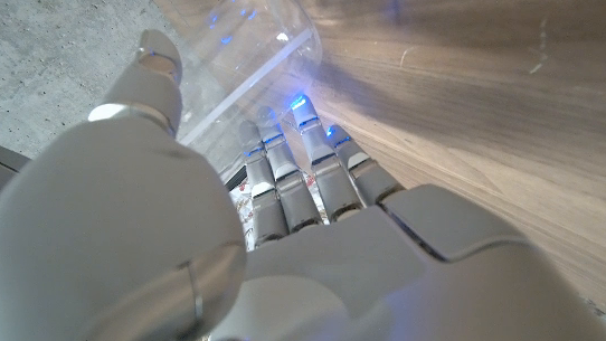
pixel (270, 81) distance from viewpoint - 5.3 inches
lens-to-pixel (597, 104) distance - 3.3 inches
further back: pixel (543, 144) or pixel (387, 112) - Pixel (387, 112)
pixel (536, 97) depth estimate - 3.9 inches
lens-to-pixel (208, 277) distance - 1.9 inches
